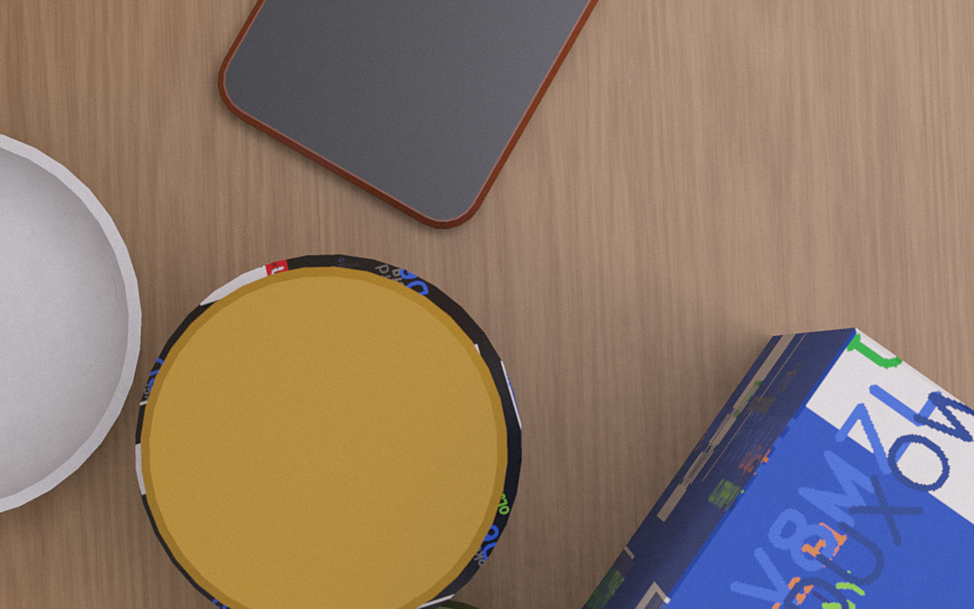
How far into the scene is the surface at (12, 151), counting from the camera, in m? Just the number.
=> 0.707
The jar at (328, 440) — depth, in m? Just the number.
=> 0.599
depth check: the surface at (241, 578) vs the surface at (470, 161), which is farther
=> surface at (470, 161)
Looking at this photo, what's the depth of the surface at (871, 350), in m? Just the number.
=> 0.571
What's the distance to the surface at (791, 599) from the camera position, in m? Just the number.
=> 0.570
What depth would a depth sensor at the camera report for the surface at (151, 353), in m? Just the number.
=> 0.736
